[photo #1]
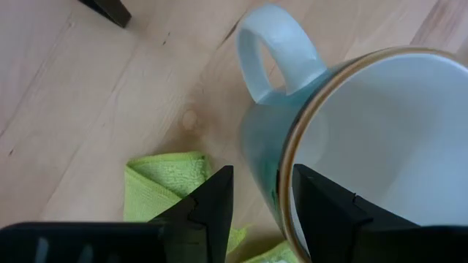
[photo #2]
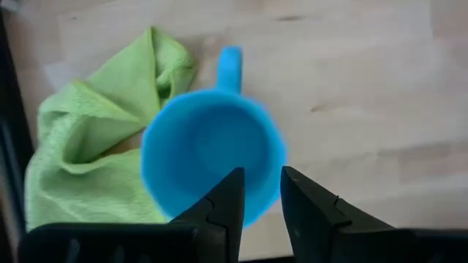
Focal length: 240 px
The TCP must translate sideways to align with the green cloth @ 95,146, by 13.7 cm left.
